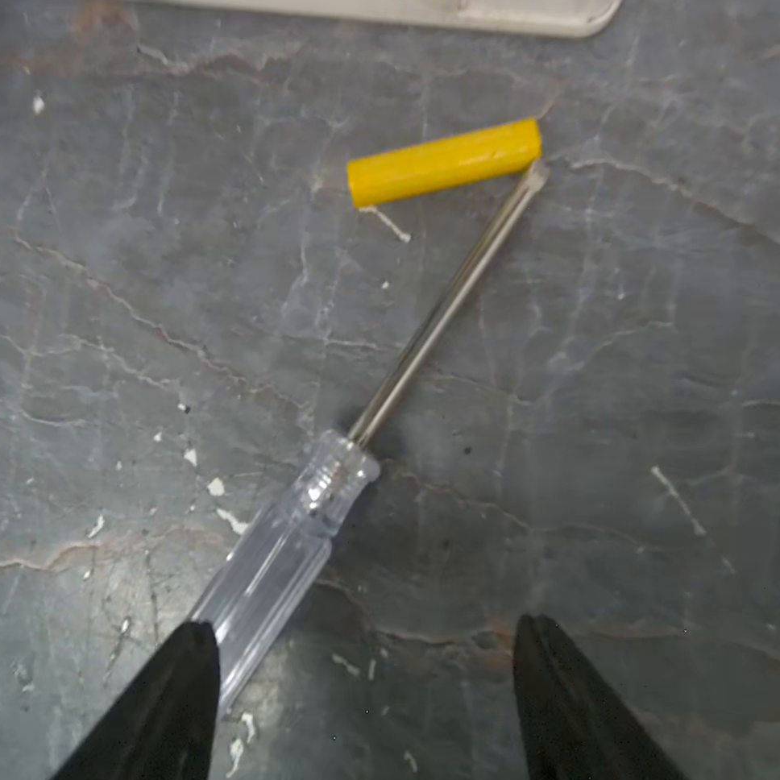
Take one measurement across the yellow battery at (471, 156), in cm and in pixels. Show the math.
Physical size ≈ 4.3 cm
Edge pixels: (350, 186), (539, 141)
Size in pixels = √((539 - 350)² + (186 - 141)²) = 194 px
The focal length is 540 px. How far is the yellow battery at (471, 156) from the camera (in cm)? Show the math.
Depth = focal length · physical size / size in pixels = 540 · 4.3 / 194 = 12.0 cm
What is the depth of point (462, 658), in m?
0.112
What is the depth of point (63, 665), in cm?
12.4
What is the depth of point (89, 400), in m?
0.133
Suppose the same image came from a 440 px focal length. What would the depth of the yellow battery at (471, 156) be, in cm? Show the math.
Depth = focal length · physical size / size in pixels = 440 · 4.3 / 194 = 9.8 cm
